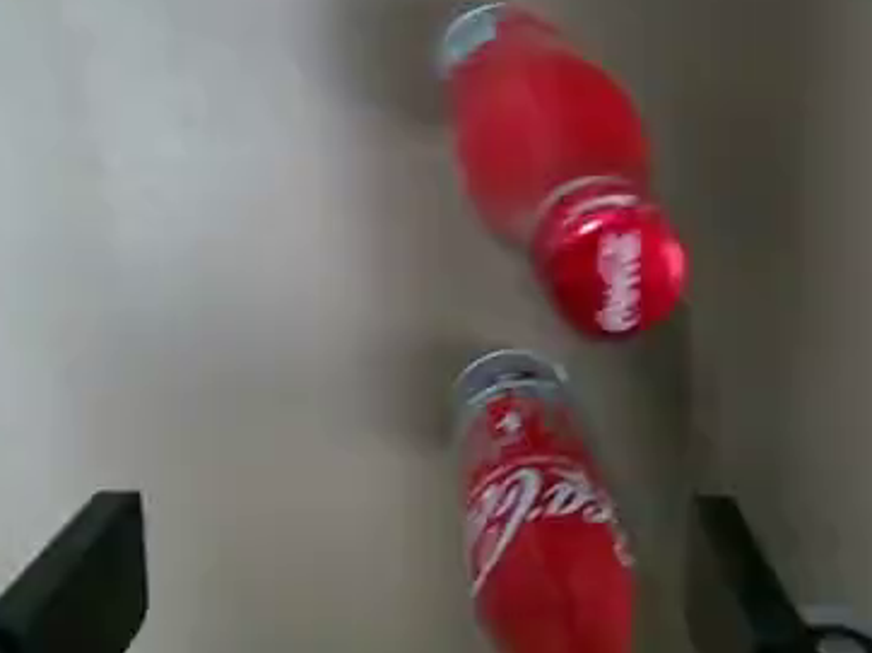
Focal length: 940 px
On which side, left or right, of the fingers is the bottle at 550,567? right
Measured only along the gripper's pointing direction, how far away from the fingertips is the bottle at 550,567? 118 mm
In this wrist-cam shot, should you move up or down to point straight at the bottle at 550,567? down
